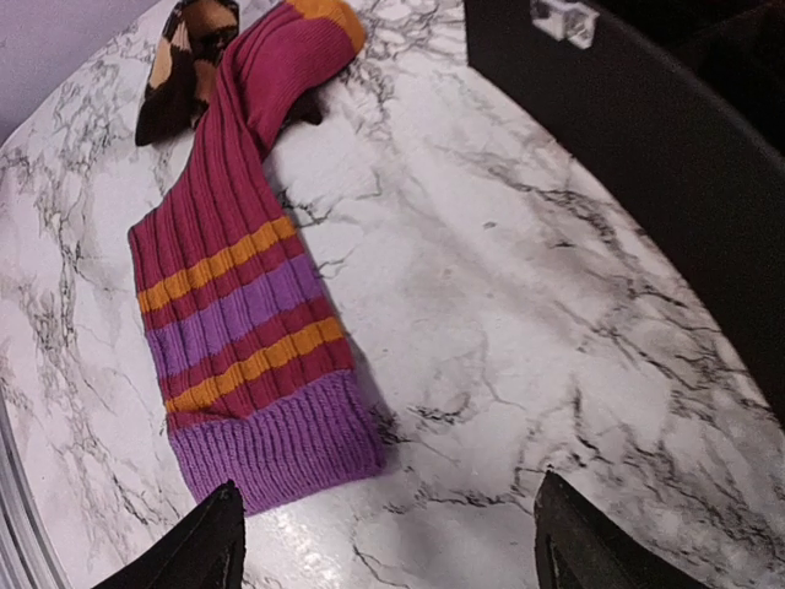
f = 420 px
the magenta-red sock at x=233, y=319 left/right of gripper	left
the magenta-red sock forward separation from the fingertips along the tool axis	3.5in
